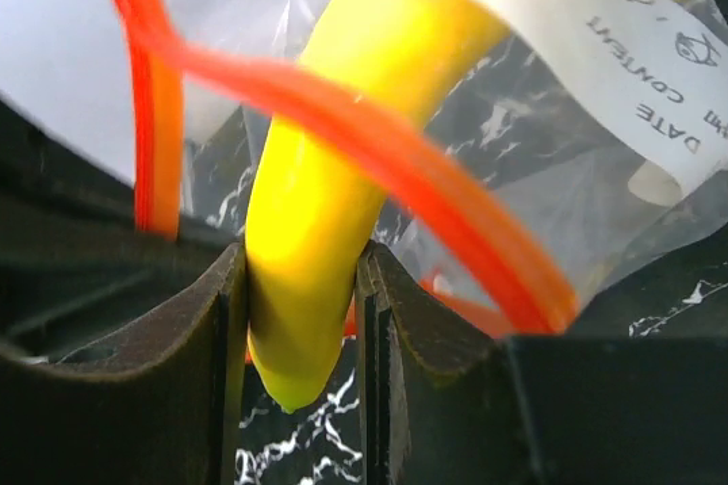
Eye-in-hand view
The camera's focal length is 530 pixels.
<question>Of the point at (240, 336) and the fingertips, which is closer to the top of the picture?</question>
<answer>the fingertips</answer>
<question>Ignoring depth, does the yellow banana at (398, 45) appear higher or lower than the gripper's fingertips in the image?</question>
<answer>higher</answer>
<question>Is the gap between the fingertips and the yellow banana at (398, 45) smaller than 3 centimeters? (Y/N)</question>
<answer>N</answer>
